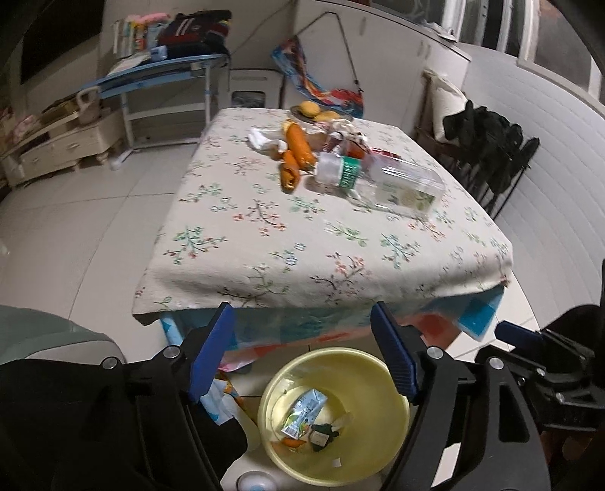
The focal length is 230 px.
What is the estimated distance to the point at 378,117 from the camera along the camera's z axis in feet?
4.167

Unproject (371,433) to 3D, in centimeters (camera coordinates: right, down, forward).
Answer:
(13.0, 34.8, 31.1)

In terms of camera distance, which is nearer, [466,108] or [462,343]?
[462,343]

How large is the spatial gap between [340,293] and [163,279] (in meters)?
0.158

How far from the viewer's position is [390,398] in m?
0.295

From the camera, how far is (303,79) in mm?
1026

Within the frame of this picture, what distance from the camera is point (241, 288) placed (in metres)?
0.190

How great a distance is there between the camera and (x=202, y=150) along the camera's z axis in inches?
12.57

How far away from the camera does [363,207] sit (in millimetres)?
274

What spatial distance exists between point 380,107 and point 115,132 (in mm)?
1732

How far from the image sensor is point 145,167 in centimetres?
104.7

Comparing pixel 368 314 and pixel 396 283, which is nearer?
pixel 396 283

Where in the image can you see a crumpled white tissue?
[261, 138]

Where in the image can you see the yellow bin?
(393,446)

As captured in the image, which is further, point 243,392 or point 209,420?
point 243,392

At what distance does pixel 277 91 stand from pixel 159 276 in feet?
4.248

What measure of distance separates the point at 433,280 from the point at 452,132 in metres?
1.198

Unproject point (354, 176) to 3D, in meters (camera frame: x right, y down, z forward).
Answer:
(0.062, -0.080, 0.258)

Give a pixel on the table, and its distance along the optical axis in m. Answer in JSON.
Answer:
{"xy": [265, 272], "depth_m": 0.188}

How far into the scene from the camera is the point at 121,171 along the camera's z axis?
1006 millimetres
